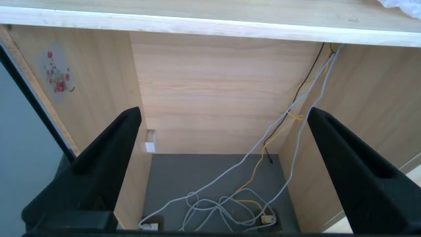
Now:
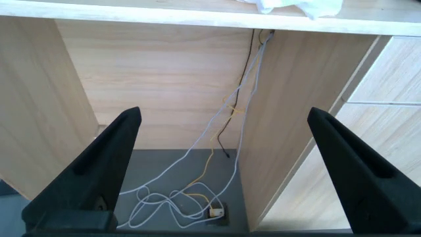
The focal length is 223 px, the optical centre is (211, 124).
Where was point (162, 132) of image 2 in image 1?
[209, 137]
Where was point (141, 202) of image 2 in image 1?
[192, 208]
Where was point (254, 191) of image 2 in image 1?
[312, 197]
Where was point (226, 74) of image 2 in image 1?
[287, 81]
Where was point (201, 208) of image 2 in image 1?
[253, 215]
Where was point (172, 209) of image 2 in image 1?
[224, 215]
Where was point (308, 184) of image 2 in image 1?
hidden
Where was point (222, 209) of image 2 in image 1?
[273, 216]
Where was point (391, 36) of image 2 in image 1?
out of view
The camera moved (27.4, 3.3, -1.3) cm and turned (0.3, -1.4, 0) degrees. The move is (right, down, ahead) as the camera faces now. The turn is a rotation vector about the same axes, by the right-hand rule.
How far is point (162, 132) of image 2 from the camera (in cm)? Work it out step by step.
In image 1: (209, 137)
Lens distortion: small
With the camera's turn undone = (209, 137) rotated by (-0.3, 1.4, 0) degrees = (214, 138)
Disparity in x = 214 - 162 = 52 px
Pixels from centre = 214 - 211 = 3 px
Depth = (focal length · move right - pixels from centre · move ahead) / disparity = (223 · 27.4 - 3 · (-1.3)) / 52 = (6110.2 - (-3.9)) / 52 = 6114.1 / 52 = 117.6 cm
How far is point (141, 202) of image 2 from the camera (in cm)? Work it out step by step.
In image 1: (192, 208)
Lens distortion: small
With the camera's turn undone = (192, 208) rotated by (-0.3, 1.4, 0) degrees = (197, 209)
Disparity in x = 197 - 141 = 56 px
Pixels from centre = 197 - 211 = -14 px
Depth = (focal length · move right - pixels from centre · move ahead) / disparity = (223 · 27.4 - (-14) · (-1.3)) / 56 = (6110.2 - 18.2) / 56 = 6092 / 56 = 108.8 cm
